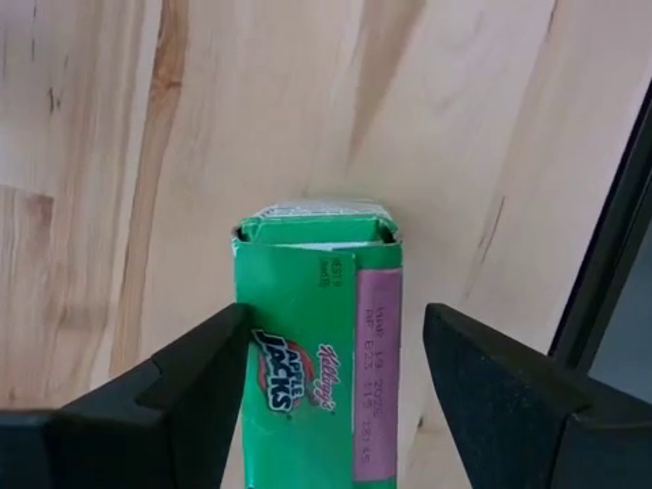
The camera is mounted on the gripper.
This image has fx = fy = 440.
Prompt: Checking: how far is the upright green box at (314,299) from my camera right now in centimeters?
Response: Approx. 10.1 cm

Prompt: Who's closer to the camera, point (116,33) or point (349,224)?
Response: Point (349,224)

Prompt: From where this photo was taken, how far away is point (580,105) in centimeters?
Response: Approx. 21.1 cm

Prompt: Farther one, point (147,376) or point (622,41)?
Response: Point (622,41)

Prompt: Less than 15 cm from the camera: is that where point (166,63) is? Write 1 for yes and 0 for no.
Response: 0

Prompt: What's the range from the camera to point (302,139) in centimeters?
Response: Approx. 21.9 cm

